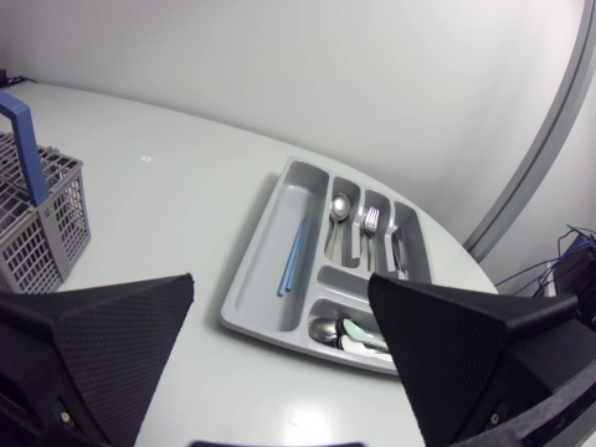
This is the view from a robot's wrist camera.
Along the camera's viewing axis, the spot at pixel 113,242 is 315 millimetres out.
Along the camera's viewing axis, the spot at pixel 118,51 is 562 millimetres out.
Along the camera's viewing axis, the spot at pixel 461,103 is 619 millimetres out.
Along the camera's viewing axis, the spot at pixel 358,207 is 501 millimetres out.
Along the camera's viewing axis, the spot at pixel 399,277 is 386 millimetres out.
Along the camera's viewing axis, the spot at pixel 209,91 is 649 millimetres out.
